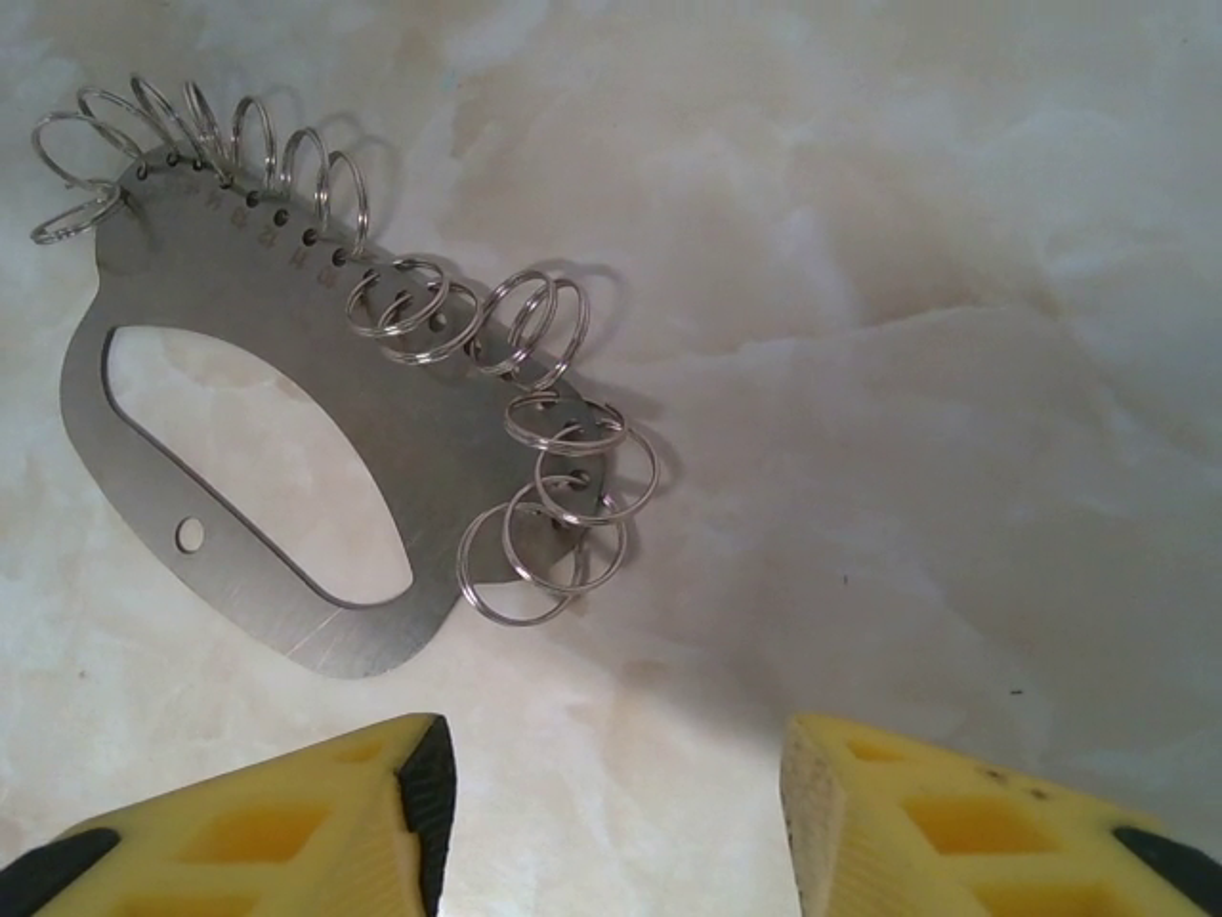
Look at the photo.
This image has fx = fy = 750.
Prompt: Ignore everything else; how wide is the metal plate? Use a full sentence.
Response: The width of the metal plate is 6.8 cm.

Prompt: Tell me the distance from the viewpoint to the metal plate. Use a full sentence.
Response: The metal plate lies at roughly 18.0 cm from the camera.

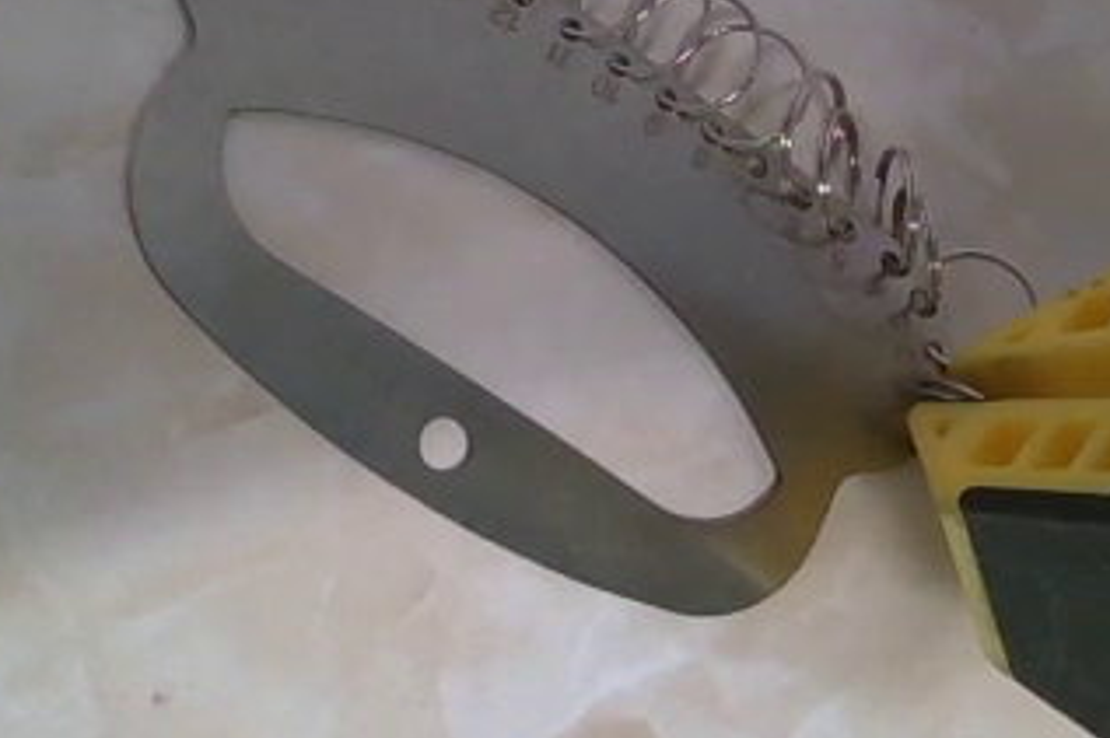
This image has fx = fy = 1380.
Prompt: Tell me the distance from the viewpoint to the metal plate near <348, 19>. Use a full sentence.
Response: The metal plate near <348, 19> lies at roughly 21.6 cm from the camera.

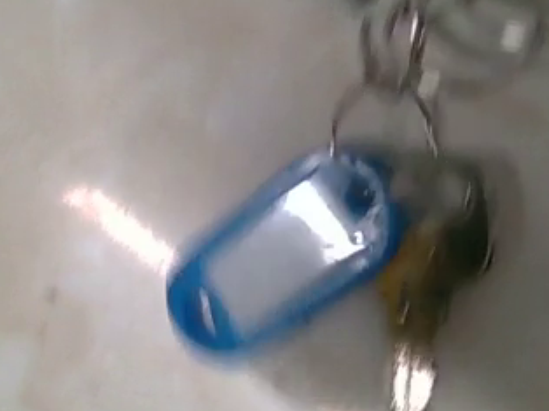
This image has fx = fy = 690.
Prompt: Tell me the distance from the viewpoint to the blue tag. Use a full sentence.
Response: The blue tag lies at roughly 11.0 cm from the camera.

